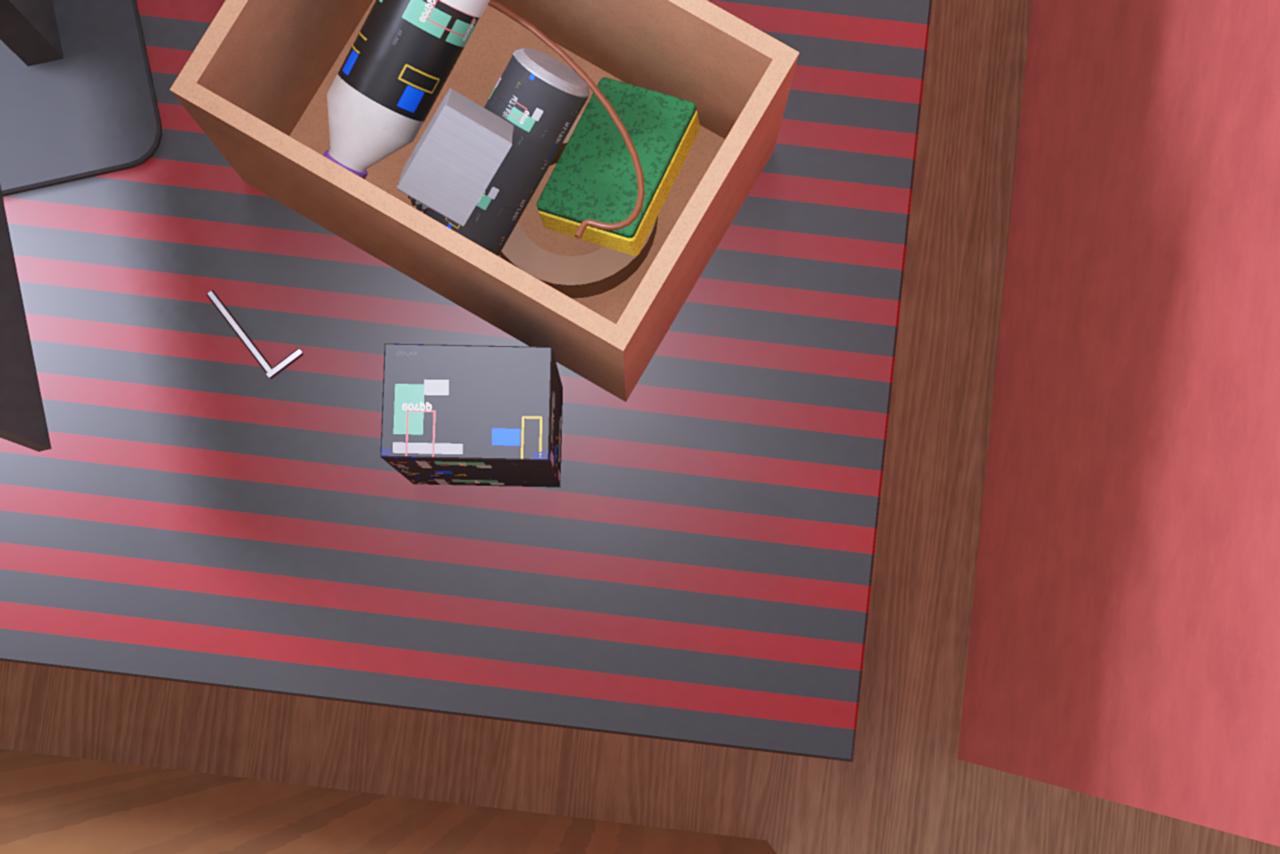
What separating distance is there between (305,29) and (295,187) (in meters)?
0.11

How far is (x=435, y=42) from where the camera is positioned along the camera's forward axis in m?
1.24

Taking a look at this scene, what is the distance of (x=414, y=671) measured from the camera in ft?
4.41

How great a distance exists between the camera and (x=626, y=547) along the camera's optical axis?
1.35 metres

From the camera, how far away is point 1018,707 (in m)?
1.88

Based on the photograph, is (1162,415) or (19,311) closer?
(19,311)

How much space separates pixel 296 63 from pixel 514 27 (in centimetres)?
16.2

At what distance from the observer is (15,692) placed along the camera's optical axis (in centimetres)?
220.9

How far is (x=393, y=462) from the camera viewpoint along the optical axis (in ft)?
3.99

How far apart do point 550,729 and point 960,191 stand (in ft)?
2.45

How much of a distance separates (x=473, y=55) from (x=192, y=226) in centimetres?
22.3

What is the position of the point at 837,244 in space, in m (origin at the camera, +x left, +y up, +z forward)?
(-0.133, 0.123, 1.379)

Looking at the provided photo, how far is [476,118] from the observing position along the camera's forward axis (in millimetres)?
1198

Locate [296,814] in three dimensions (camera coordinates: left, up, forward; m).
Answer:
(0.308, -0.348, 1.831)

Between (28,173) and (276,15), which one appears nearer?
(276,15)

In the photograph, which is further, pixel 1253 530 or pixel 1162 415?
pixel 1162 415

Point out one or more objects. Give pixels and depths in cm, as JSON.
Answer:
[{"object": "box", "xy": [472, 415], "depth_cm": 118.9}]

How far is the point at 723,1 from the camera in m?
1.40
